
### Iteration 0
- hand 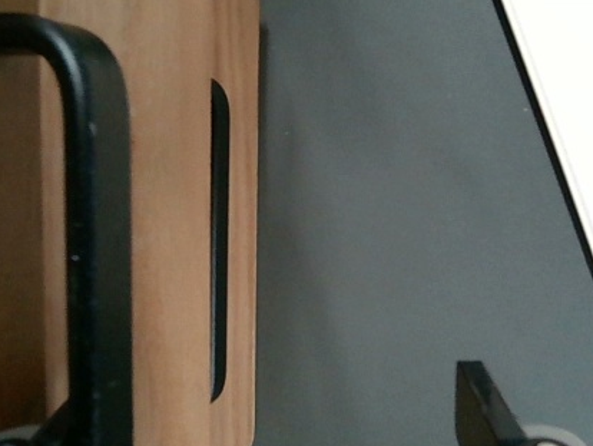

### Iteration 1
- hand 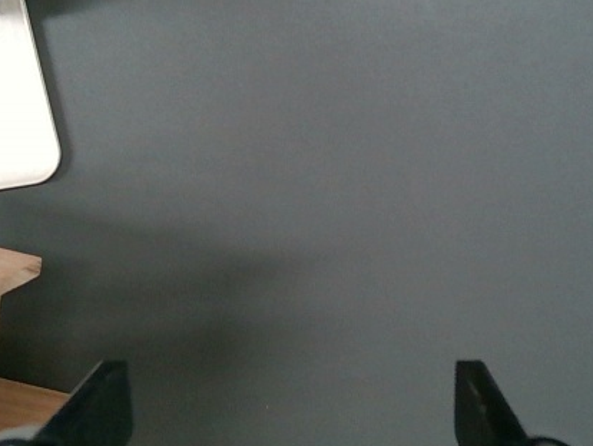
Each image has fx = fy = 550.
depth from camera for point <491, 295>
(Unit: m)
0.616
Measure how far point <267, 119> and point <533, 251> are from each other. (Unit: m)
0.326
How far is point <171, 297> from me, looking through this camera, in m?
0.640
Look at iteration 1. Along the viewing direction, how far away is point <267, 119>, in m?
0.583
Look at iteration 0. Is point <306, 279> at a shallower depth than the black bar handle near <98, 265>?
Nope
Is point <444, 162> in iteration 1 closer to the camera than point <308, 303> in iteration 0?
Nope
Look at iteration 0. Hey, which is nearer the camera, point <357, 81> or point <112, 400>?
point <112, 400>
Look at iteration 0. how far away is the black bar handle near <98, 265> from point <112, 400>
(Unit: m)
0.028
